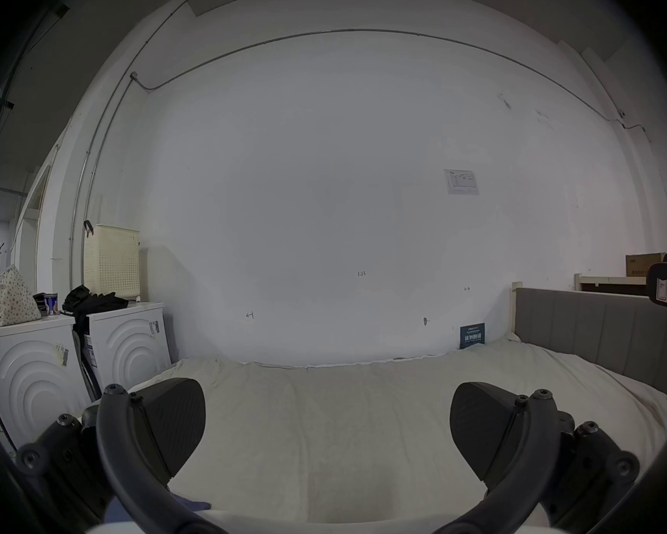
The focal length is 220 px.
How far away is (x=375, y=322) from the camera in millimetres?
1133

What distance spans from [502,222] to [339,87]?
1.401m

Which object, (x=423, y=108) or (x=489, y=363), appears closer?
(x=489, y=363)

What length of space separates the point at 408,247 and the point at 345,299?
438 mm

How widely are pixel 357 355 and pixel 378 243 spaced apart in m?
0.615

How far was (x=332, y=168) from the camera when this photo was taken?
3.865 feet

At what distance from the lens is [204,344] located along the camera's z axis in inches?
47.04

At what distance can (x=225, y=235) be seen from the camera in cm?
120.7

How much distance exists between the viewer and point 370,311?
113.7 cm

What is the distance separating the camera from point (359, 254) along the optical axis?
115.4 cm

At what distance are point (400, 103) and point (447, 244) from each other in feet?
3.210

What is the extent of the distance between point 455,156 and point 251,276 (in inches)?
56.66

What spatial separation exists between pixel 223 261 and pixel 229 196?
1.321ft

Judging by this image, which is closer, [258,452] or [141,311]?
[258,452]

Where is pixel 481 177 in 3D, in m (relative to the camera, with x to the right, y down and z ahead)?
(0.941, -0.577, 1.124)

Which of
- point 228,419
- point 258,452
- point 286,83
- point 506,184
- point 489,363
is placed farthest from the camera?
point 286,83

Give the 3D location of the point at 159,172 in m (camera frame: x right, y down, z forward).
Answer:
(-1.358, -0.755, 1.269)

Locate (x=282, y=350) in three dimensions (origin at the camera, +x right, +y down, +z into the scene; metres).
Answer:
(-0.287, 0.469, 1.157)

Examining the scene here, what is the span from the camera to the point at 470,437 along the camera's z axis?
0.197ft

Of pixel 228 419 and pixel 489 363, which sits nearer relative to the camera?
pixel 228 419

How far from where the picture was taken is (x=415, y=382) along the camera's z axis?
2.529 ft

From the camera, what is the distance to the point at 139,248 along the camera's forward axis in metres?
1.263

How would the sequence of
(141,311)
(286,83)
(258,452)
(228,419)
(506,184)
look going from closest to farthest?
(258,452) < (228,419) < (141,311) < (506,184) < (286,83)
